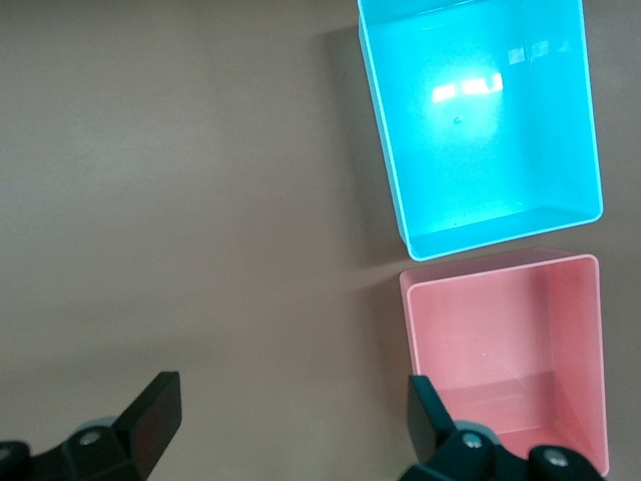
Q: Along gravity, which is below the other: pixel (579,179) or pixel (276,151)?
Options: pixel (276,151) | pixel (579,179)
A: pixel (276,151)
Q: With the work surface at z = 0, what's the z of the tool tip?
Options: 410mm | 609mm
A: 410mm
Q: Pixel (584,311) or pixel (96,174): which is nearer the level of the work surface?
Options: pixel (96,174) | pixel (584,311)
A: pixel (96,174)
